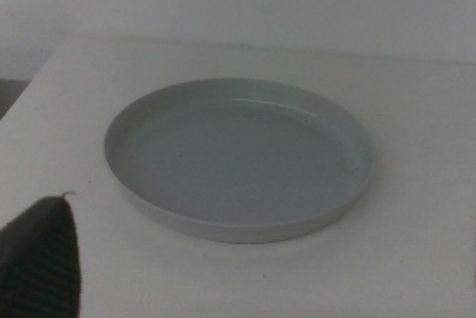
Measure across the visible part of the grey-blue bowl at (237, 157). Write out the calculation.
True span ≈ 17.9 cm
Opposite edges: (106, 161), (372, 161)
Apparent span = 372 - 106 = 266 px
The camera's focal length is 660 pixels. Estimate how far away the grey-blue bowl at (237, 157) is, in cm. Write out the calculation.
Distance from the camera = focal length × true span / apparent span = 660 × 17.9 / 266 = 44.4 cm
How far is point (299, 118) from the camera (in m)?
0.52
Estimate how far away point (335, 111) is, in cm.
50.6
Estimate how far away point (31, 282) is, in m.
0.10
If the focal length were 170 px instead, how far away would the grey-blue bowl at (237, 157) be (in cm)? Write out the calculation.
Distance from the camera = focal length × true span / apparent span = 170 × 17.9 / 266 = 11.4 cm
